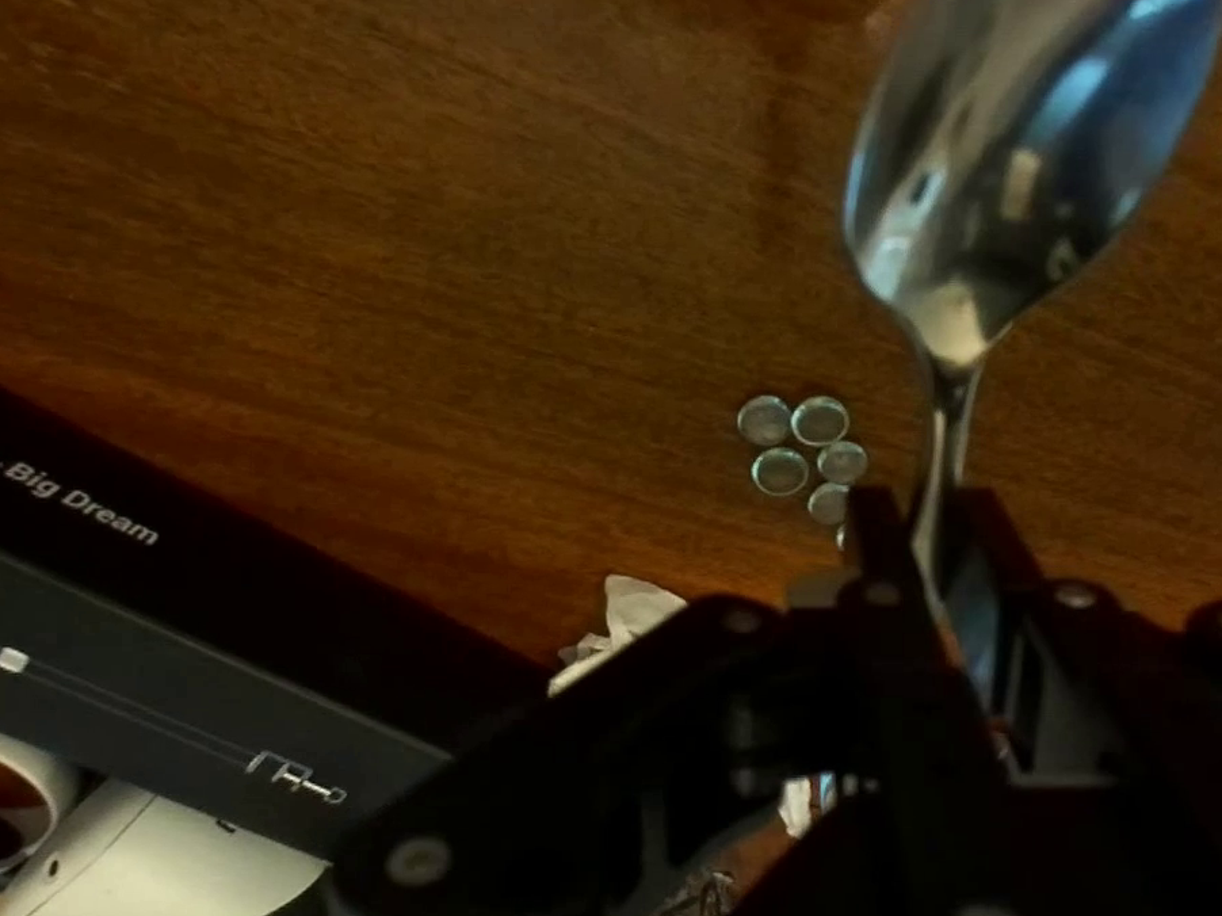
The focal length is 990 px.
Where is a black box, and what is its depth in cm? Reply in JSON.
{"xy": [94, 530], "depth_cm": 33.4}
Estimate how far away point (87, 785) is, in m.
0.446
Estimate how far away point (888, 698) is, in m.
0.099
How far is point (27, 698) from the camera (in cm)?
34.1
